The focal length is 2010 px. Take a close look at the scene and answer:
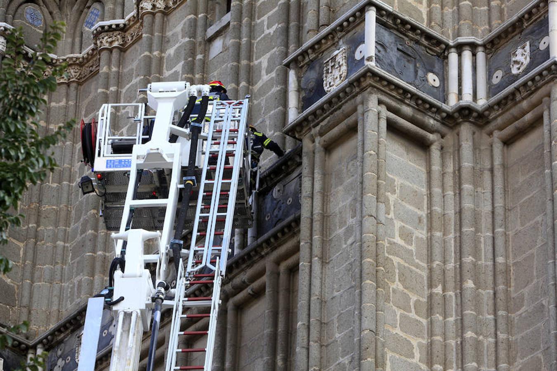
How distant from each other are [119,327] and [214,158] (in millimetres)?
4328

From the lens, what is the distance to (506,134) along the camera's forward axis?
960 inches

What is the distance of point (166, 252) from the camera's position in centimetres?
2381

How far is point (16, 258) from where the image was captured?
107 feet

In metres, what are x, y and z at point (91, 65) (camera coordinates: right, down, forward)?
(-3.22, -2.06, 34.62)

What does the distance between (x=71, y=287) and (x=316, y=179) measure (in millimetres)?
8417

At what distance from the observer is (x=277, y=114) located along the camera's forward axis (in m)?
28.3

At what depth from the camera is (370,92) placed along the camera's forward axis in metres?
24.2

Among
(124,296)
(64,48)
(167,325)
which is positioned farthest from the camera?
(64,48)

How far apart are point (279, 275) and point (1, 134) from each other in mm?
8939

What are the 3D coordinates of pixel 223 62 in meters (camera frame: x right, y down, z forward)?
(-0.85, -1.88, 30.84)

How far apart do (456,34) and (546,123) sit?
8.31ft

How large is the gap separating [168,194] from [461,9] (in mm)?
4465

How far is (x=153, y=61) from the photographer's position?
32.5 meters

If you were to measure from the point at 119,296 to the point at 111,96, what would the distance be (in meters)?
11.3

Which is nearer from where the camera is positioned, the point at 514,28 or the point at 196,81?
the point at 514,28

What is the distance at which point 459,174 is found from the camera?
24375 mm

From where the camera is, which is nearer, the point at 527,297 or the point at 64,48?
the point at 527,297

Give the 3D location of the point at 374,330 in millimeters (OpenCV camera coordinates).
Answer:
(1066, 1604, 22234)

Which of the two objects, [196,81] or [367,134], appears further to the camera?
[196,81]

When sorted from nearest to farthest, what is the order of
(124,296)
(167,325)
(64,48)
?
(124,296), (167,325), (64,48)

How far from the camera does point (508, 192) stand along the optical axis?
949 inches

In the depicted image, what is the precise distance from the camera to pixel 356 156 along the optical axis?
952 inches
